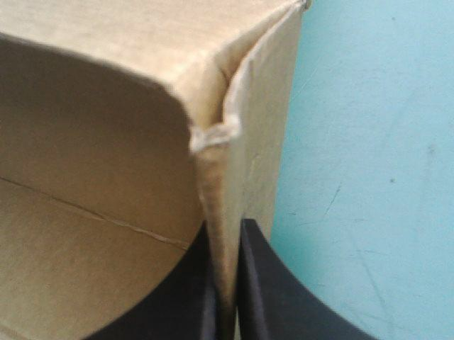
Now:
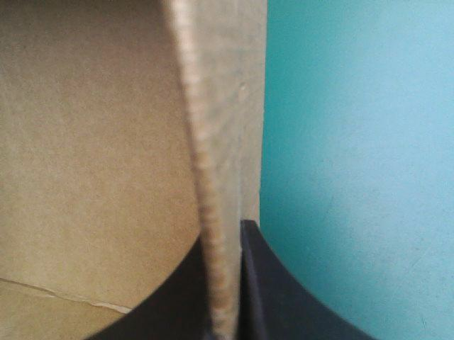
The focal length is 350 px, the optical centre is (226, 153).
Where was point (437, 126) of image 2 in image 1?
out of view
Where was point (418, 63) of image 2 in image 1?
out of view
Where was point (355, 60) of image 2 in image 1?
out of view
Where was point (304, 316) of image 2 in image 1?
on the gripper
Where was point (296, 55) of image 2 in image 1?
out of view
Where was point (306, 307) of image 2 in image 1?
on the gripper
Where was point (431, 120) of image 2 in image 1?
out of view
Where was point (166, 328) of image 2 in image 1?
on the gripper
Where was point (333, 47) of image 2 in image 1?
out of view
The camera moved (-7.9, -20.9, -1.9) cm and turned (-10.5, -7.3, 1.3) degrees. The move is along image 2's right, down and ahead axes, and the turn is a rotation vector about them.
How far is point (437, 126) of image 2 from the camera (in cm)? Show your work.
In image 1: out of view, so can't triangulate
Estimated depth ≈ 32.5 cm
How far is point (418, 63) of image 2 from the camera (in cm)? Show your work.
In image 1: out of view, so can't triangulate
Estimated depth ≈ 34.7 cm
